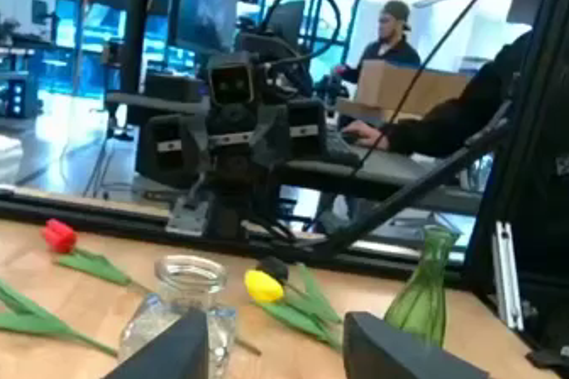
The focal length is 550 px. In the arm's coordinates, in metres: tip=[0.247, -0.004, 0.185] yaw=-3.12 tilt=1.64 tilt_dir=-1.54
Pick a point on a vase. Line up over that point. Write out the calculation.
Vase: pixel (190, 276)
Going straight down, the gripper lands: below the picture
Gap right in the picture ≈ -0.024 m
Gap up in the picture ≈ 0.223 m
Picture right, in the arm's axes = (cos(yaw), sin(yaw)) = (cos(-3.12), sin(-3.12)) = (-1.000, -0.022)
Picture up, in the arm's axes = (-sin(yaw), cos(yaw)) = (0.022, -1.000)
Move = gap right × picture right + gap up × picture up = -0.024 × (-1.000, -0.022) + 0.223 × (0.022, -1.000) = (0.029, -0.222) m
Target = tip + move = (0.247, -0.004) + (0.029, -0.222) = (0.276, -0.226) m
Length of the move = √(0.029² + (-0.222)²) = 0.224 m
Lined up to begin with (within 0.02 m)? 0.224 ≥ 0.02, so no
